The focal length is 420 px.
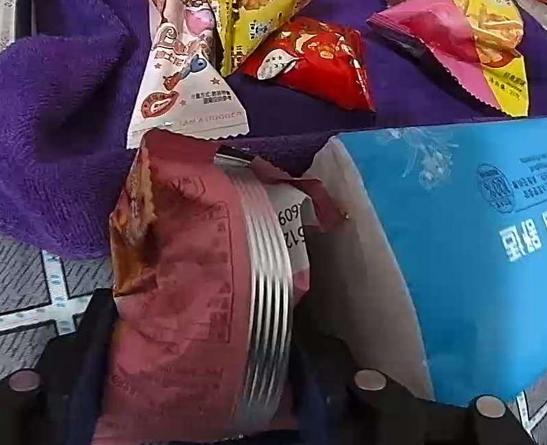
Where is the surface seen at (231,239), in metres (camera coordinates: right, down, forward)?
(-0.009, 0.004, 0.086)

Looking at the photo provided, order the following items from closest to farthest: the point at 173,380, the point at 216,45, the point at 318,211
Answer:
the point at 173,380, the point at 318,211, the point at 216,45

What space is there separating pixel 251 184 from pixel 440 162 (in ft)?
0.178

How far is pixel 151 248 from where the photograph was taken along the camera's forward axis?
3.61 inches

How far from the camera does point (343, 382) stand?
0.268ft

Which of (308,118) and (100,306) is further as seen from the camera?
(308,118)

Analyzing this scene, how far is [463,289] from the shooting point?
98 millimetres

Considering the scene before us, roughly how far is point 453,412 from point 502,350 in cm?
2.9

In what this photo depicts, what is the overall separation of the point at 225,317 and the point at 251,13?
10.7cm

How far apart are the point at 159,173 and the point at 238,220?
0.067 ft

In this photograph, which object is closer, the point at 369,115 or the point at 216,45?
the point at 216,45

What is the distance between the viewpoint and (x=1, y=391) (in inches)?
2.53

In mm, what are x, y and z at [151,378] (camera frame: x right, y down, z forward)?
(-25, 34, 84)

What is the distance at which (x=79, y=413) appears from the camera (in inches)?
2.78

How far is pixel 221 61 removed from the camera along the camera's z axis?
149 mm

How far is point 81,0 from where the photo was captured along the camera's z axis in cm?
14.3

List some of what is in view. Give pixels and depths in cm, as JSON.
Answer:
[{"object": "purple towel", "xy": [46, 122], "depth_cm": 10.3}, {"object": "dusty-pink snack bag", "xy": [197, 300], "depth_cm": 8.5}, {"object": "blue tissue pack", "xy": [478, 259], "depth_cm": 10.2}]

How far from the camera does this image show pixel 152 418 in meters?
0.087
